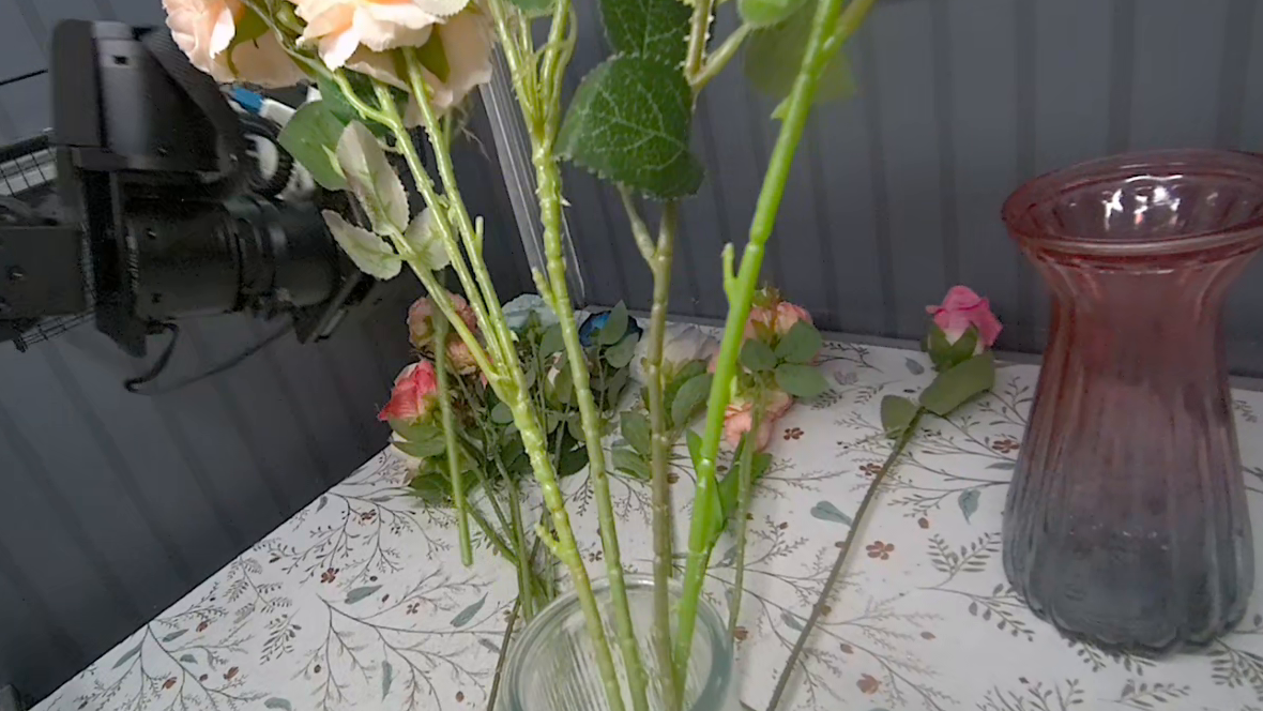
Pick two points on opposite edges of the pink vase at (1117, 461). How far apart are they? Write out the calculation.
Physical span ≈ 22.2 cm
Endpoints: (1092, 638), (1163, 151)
Span in pixels = √((1163 − 1092)² + (638 − 151)²) = 492 px
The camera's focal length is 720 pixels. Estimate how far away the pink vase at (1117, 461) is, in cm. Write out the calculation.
Distance = focal length × physical span ÷ span in pixels = 720 × 22.2 ÷ 492 = 32.5 cm
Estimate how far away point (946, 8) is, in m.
0.548
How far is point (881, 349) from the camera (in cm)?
66.1
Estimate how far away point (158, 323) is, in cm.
35.1
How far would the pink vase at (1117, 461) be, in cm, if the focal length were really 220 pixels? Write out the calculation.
Distance = focal length × physical span ÷ span in pixels = 220 × 22.2 ÷ 492 = 9.9 cm
